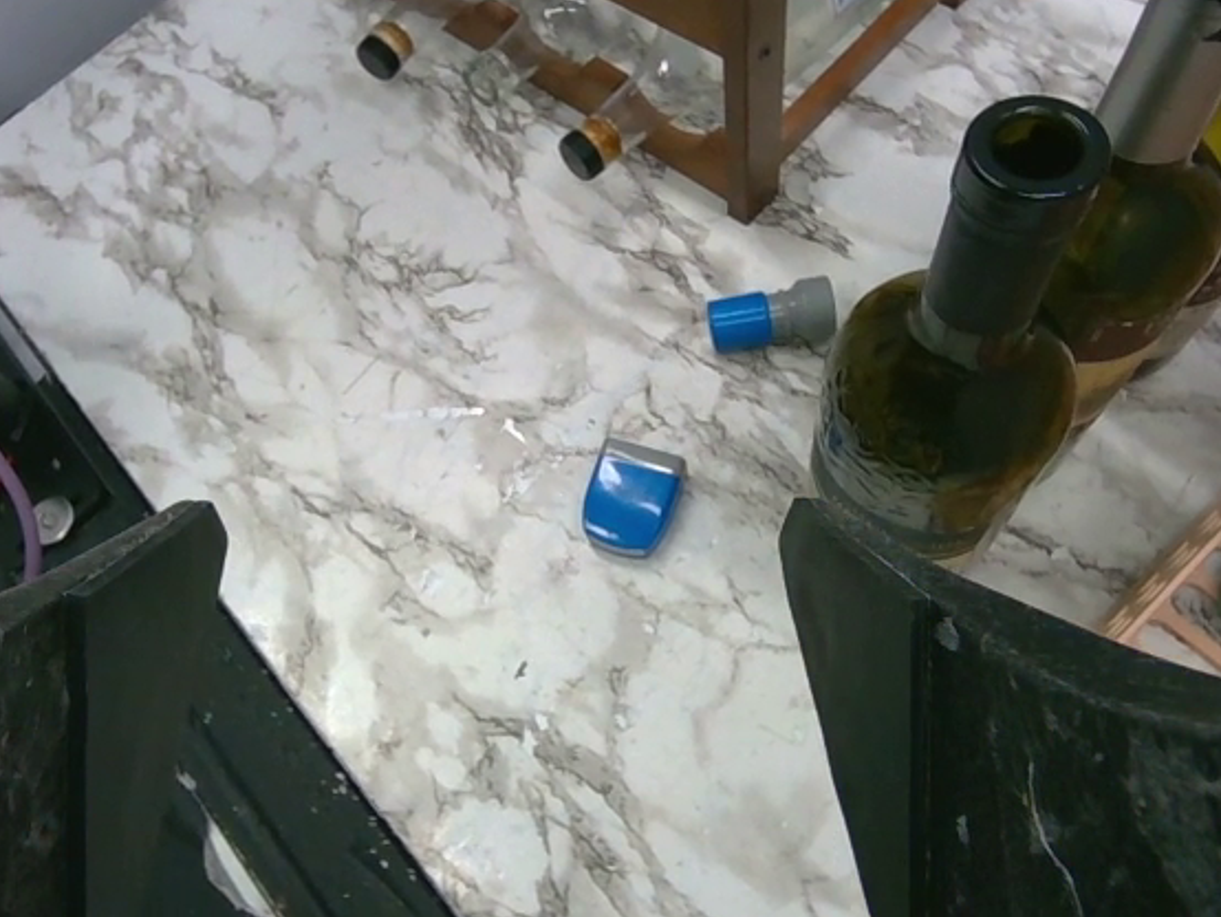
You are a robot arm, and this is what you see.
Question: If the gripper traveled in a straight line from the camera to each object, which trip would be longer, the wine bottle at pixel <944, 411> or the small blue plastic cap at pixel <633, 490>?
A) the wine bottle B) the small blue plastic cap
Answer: B

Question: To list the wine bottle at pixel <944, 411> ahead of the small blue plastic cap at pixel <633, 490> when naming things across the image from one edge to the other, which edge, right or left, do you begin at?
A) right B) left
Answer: A

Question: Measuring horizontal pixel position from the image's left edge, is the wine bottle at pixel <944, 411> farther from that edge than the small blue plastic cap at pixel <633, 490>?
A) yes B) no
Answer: A

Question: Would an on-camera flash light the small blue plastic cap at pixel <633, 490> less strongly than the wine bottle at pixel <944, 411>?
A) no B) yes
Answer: B

